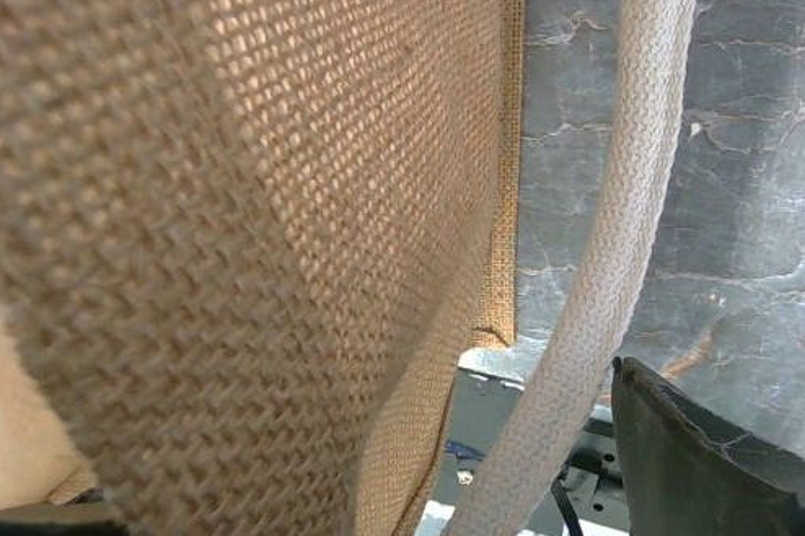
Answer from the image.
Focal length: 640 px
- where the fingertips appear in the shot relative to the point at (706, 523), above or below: above
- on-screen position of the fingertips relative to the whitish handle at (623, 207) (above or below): below
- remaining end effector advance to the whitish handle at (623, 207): 1.1 cm
